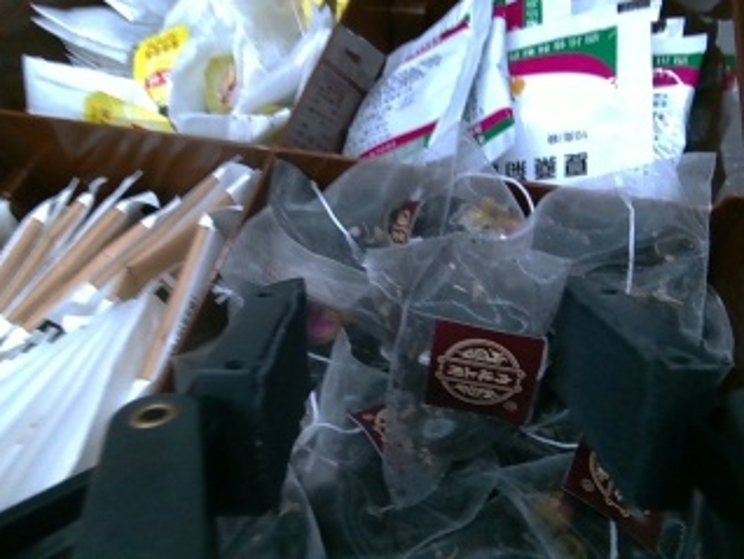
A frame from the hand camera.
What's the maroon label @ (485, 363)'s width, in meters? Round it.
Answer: My estimate is 0.02 meters.
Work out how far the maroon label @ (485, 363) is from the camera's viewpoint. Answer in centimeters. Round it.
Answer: I'd estimate 10 centimeters.
